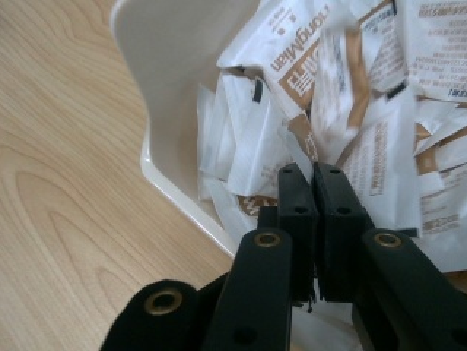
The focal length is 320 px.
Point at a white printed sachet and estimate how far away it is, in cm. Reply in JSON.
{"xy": [263, 154], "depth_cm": 13.1}
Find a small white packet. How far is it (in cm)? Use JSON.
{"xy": [378, 165], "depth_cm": 10.4}
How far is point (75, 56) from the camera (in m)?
0.244
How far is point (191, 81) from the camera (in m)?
0.135
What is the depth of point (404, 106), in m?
0.118
